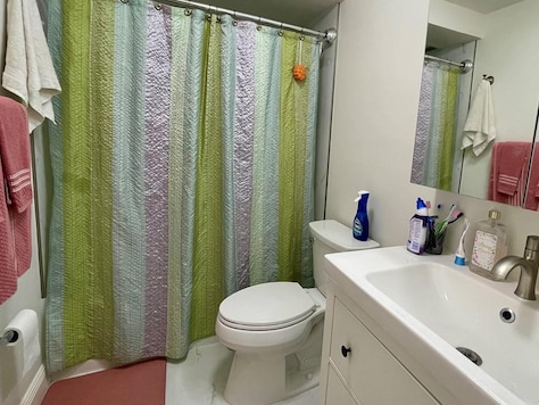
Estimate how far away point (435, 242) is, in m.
1.002
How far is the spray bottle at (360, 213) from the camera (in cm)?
134.6
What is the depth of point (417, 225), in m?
0.989
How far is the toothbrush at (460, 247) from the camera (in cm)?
92.5
